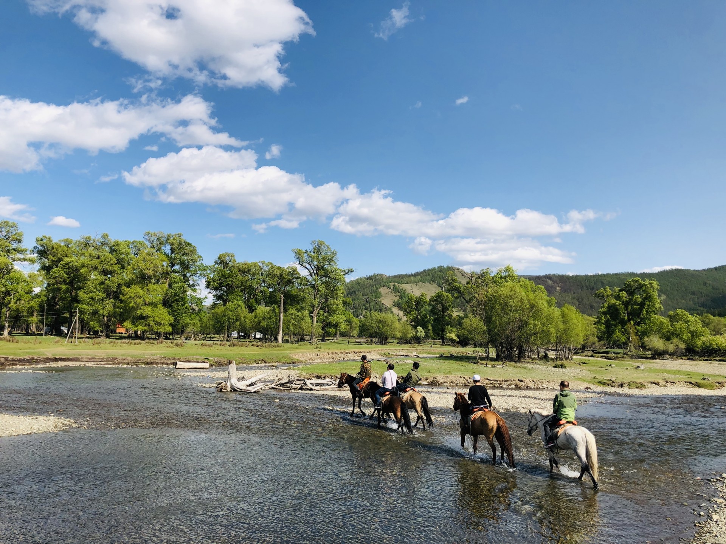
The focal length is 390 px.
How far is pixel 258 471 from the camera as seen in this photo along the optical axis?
43.2 feet

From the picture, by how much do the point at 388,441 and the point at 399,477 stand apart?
180 inches

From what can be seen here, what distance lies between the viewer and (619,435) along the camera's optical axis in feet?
64.3

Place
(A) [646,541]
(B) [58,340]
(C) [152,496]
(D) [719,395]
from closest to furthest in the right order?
1. (A) [646,541]
2. (C) [152,496]
3. (D) [719,395]
4. (B) [58,340]

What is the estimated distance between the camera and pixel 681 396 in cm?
3550

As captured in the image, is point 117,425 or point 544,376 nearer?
point 117,425

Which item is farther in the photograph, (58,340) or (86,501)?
(58,340)

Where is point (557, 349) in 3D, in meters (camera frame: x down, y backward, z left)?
(15.77, -79.75, -39.41)

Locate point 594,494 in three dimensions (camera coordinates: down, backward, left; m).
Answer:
(6.76, -11.94, -7.04)

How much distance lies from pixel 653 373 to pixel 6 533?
63.3 meters

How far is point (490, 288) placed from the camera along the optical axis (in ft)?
234

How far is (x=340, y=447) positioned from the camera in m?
16.3

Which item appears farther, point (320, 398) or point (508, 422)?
point (320, 398)

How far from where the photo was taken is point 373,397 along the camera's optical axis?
2133cm

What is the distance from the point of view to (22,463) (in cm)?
1323

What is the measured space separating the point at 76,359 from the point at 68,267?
135ft

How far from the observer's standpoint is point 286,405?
1025 inches

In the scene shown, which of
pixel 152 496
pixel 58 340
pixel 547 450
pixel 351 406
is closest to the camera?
pixel 152 496

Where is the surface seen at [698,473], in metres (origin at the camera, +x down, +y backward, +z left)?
(7.31, -14.26, -12.19)

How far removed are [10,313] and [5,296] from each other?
7283 mm

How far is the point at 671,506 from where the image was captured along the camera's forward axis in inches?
444

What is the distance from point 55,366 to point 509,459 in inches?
1936

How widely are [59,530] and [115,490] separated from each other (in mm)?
2410
